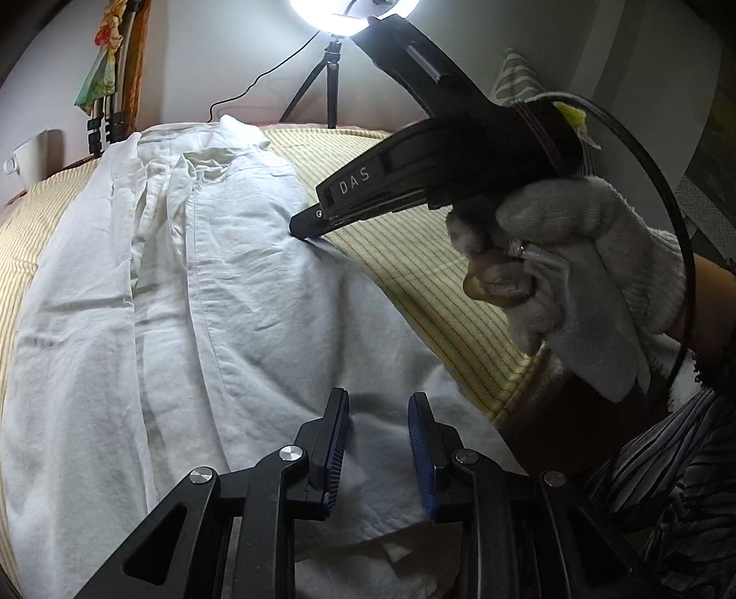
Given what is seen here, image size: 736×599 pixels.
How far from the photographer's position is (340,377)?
0.14m

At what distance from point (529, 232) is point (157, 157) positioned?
0.40 m

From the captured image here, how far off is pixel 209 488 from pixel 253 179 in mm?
269

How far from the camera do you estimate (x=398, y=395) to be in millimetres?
132

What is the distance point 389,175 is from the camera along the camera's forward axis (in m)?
0.11

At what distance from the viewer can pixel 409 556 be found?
0.09m

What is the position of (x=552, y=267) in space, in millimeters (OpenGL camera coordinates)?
(84, 16, -115)

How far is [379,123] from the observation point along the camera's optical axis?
0.67 m

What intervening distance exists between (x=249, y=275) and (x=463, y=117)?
0.14 m

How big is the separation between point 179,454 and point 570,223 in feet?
0.62

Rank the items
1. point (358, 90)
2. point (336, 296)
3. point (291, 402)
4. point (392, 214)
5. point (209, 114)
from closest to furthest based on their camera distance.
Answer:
point (291, 402) → point (336, 296) → point (392, 214) → point (209, 114) → point (358, 90)

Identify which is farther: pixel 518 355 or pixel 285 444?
pixel 518 355

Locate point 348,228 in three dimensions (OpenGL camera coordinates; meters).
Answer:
(-0.016, 0.059, -0.241)

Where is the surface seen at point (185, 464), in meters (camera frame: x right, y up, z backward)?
(-0.075, -0.065, -0.089)

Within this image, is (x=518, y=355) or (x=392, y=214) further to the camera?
(x=392, y=214)

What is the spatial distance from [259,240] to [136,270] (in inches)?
3.66

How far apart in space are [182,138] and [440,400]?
45.2cm

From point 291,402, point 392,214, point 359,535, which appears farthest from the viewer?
point 392,214

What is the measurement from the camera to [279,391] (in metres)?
0.12

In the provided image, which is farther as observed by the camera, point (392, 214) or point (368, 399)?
point (392, 214)

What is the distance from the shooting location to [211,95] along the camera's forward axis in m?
0.41

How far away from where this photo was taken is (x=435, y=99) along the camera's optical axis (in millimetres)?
104

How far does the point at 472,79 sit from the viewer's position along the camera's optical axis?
639mm
